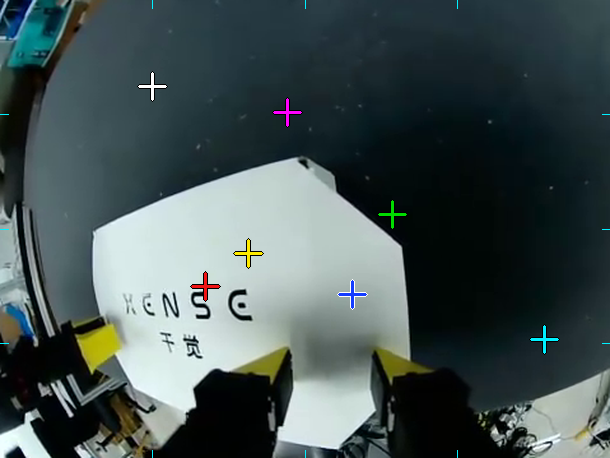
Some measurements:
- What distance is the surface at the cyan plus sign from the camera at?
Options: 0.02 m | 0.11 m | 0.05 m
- 0.11 m
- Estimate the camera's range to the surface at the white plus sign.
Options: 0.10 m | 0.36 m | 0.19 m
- 0.19 m
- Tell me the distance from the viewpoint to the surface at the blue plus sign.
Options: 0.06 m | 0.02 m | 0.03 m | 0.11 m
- 0.11 m
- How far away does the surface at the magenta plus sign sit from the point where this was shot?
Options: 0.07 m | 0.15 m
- 0.15 m
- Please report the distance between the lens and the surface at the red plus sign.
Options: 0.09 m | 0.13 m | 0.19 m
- 0.13 m
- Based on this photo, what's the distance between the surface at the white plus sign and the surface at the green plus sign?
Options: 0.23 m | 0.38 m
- 0.23 m
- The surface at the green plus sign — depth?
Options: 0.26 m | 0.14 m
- 0.14 m
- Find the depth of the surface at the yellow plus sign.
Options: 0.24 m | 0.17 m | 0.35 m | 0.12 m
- 0.12 m
